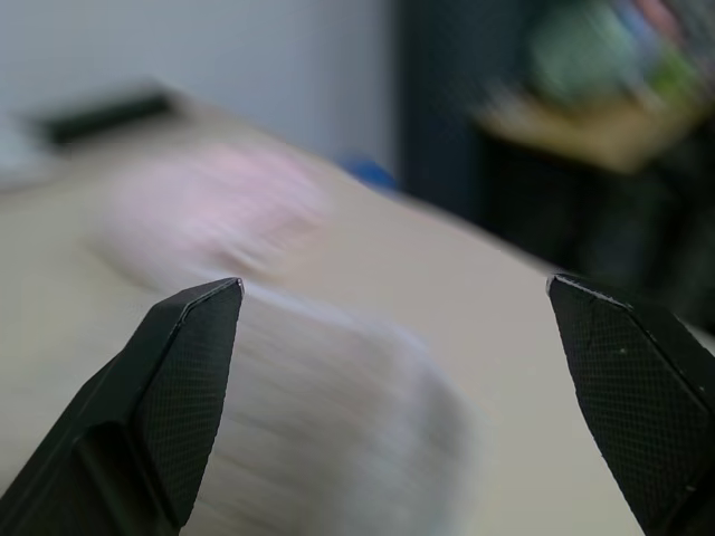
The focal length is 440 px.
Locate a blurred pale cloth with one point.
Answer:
[336, 424]

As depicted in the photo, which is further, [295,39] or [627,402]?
[295,39]

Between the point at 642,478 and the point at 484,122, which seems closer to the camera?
the point at 642,478

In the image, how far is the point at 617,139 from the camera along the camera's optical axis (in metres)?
0.772

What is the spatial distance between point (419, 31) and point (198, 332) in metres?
0.886

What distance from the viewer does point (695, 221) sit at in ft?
2.819

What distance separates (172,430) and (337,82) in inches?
33.73

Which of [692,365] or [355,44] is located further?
[355,44]

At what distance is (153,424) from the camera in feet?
0.203

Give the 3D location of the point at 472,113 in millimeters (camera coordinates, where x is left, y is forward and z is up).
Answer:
(-235, 861, 303)

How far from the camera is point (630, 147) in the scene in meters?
0.763

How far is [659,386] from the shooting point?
0.065 meters

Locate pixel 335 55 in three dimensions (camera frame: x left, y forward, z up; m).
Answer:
(0.030, 0.817, 0.396)

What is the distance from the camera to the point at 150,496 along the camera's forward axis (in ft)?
0.208

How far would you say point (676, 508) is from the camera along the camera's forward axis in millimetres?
62

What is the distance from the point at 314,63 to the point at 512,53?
38.0 centimetres

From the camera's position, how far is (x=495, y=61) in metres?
0.830

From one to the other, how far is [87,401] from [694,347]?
89 millimetres
